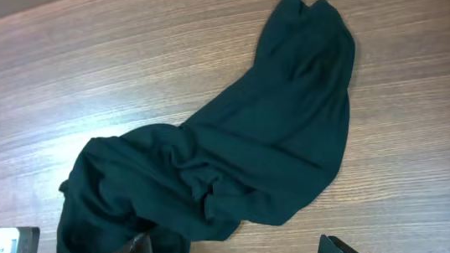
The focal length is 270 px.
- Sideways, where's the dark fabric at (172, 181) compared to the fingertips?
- Left 0.090 m
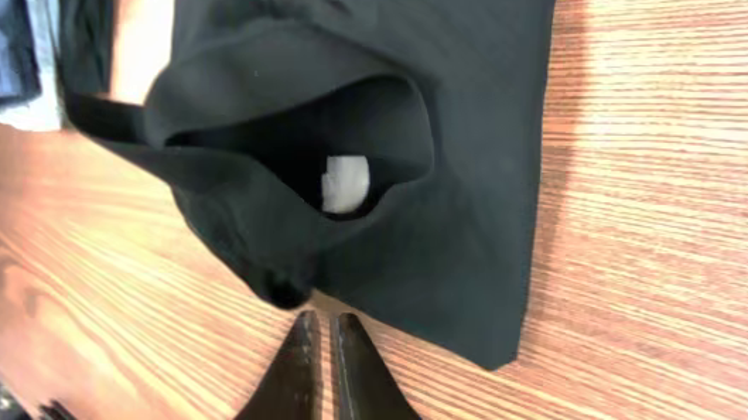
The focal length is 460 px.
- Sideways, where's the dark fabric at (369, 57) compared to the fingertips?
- Right 0.016 m
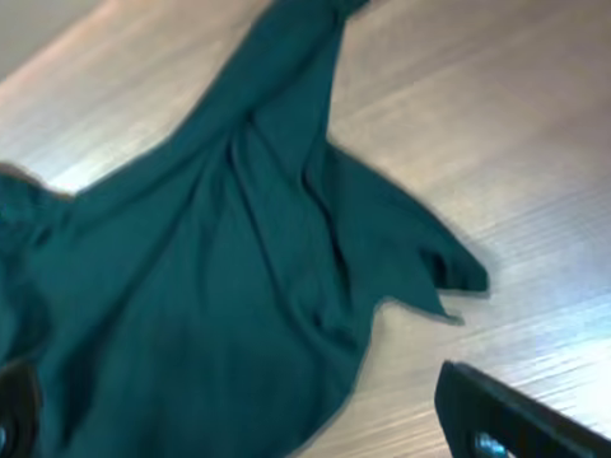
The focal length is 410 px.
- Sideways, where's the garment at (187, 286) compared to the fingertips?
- Left 0.061 m
